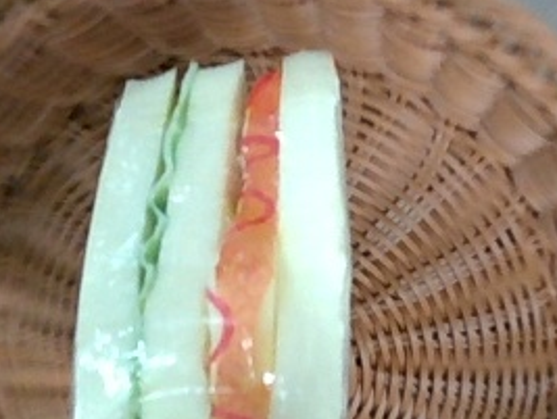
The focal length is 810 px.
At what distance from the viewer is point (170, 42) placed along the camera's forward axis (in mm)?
265

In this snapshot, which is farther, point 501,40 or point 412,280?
point 412,280

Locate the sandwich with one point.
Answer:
(220,390)

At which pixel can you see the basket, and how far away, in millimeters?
(522, 349), 280 millimeters

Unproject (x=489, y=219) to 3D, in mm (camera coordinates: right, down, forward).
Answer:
(72, 4, 272)

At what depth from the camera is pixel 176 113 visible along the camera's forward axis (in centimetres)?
15.0

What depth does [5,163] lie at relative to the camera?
11.26 inches

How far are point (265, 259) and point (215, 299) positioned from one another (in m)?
0.011

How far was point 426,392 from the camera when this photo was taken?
0.285m

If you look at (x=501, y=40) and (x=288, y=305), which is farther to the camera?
(x=501, y=40)

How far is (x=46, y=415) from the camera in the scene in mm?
313

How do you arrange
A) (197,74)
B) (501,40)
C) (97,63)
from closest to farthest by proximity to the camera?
(197,74)
(501,40)
(97,63)

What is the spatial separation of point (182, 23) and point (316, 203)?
0.437 feet

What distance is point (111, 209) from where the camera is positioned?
0.468 ft

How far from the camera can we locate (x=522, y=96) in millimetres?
228

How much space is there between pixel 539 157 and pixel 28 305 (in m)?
0.189

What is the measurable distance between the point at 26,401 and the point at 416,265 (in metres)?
0.159

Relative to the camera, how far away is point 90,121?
0.946 feet

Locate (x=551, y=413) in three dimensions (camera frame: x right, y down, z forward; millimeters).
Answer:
(100, 75, 288)
